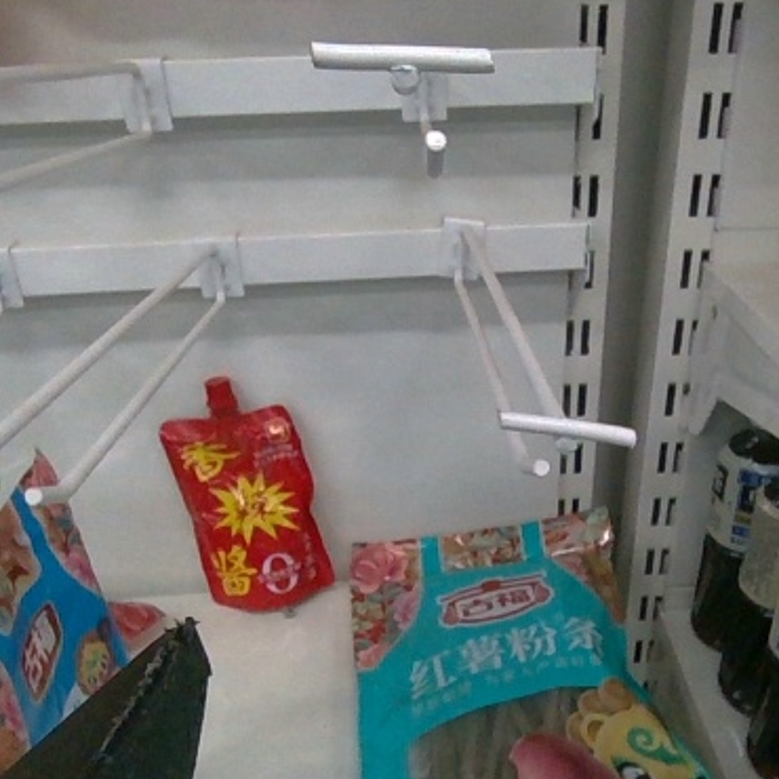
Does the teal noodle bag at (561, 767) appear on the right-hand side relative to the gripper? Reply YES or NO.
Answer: YES.
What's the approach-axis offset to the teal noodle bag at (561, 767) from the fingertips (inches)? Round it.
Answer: 9
